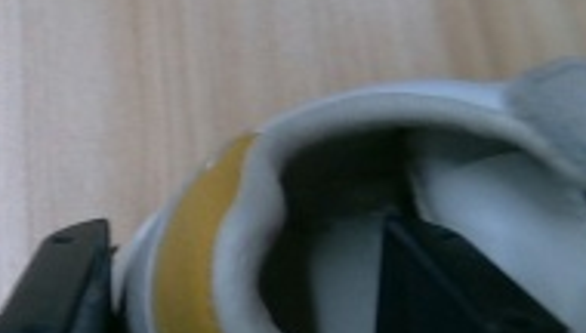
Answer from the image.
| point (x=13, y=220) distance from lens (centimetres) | 13.1 |
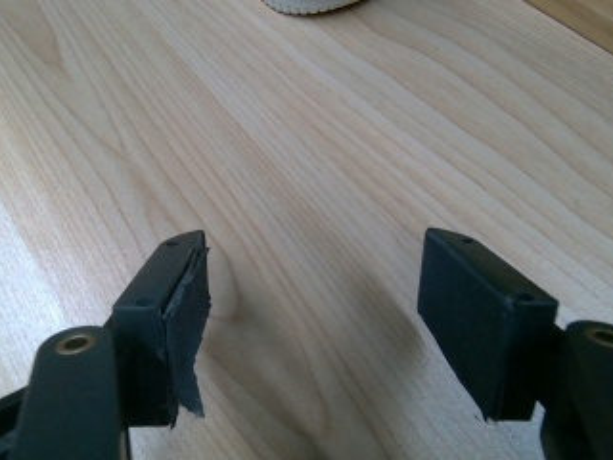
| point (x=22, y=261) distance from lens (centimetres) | 11.6 |
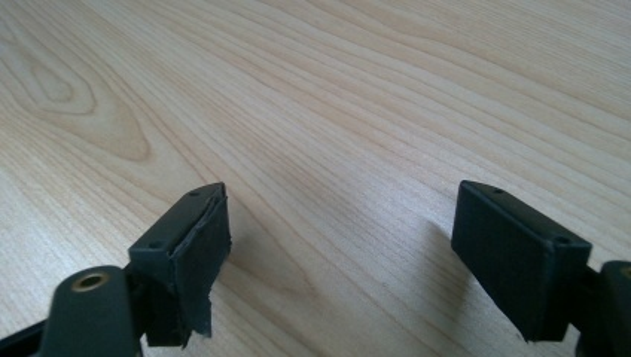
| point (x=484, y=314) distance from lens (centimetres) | 9.7 |
